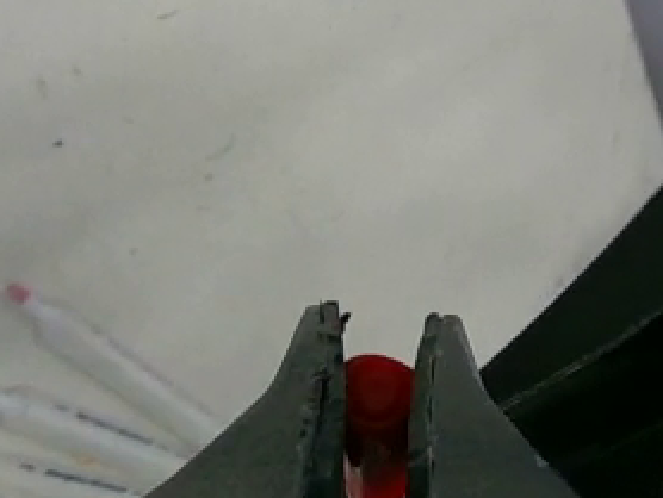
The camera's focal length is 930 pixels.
[INFO] larger camera distance point (571,160) or point (284,222): point (571,160)
[INFO] point (284,222) ↔ point (253,27) distance (cm): 8.6
[INFO] further back: point (232,480) or point (103,337): point (103,337)
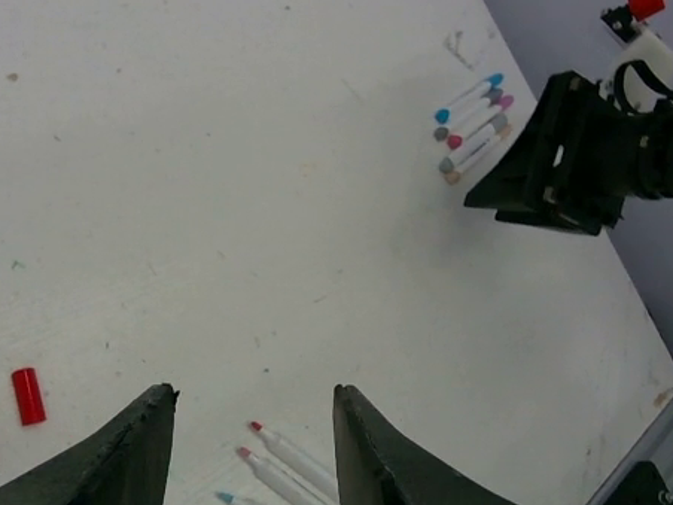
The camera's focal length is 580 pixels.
[INFO] larger camera distance point (615,496) or point (282,259): point (615,496)
[INFO] point (93,151) ↔ point (615,496) distance (cm): 53.4
[INFO] further back: point (401,251) or point (626,149): point (401,251)
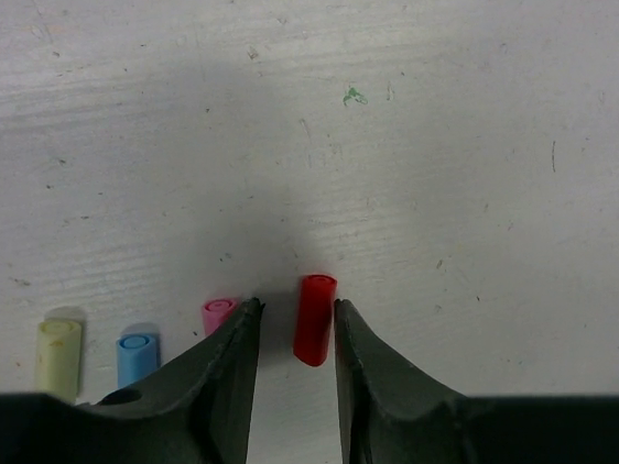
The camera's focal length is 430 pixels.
[INFO] larger camera distance point (106,177) or point (610,295): point (610,295)
[INFO] point (205,241) ↔ point (106,177) distance (cm): 3.5
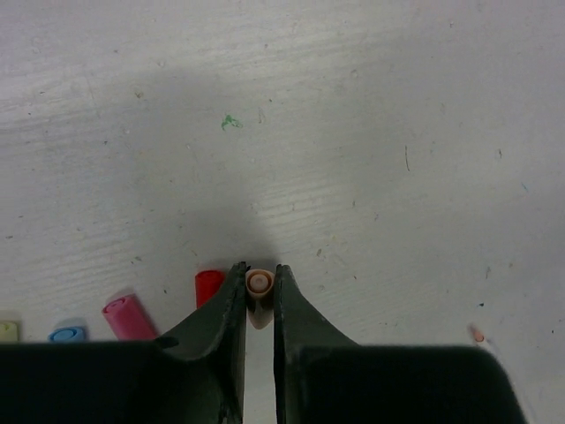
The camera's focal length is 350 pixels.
[INFO] larger camera distance point (75,134) or point (440,20): point (440,20)
[INFO] point (244,133) ↔ point (519,356) distance (cm): 21.9
